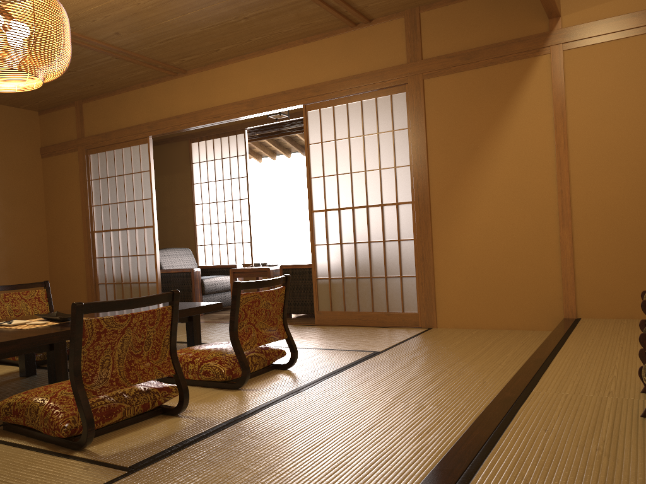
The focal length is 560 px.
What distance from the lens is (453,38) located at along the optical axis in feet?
13.8

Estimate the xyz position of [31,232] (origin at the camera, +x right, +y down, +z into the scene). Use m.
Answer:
(-3.43, -0.24, 6.59)

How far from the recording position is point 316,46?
15.7 feet

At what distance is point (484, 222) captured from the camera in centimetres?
415

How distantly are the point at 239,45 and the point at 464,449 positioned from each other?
14.0 feet

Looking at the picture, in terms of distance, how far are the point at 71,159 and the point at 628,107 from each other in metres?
5.65

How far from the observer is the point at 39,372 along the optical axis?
3.54 meters

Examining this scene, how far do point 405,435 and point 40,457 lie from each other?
51.6 inches

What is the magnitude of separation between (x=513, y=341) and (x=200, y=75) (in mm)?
3818

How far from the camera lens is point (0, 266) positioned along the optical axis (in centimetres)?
626

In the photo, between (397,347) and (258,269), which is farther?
(258,269)

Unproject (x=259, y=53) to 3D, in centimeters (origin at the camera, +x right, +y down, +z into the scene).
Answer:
(-58, -182, 509)

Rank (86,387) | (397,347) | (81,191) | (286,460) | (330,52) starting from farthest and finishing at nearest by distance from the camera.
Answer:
1. (81,191)
2. (330,52)
3. (397,347)
4. (86,387)
5. (286,460)

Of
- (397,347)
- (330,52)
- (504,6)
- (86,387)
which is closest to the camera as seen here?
(86,387)

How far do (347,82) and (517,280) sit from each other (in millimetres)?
2099

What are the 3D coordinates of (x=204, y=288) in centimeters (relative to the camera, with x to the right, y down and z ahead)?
(-131, 39, 617)

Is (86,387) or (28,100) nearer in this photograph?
(86,387)

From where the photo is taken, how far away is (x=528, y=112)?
13.0 ft

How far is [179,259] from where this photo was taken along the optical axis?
6776 millimetres

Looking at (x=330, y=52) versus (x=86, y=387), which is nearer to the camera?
(x=86, y=387)

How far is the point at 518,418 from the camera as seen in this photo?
1838mm

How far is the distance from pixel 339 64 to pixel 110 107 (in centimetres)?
283

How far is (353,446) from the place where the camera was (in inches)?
76.1
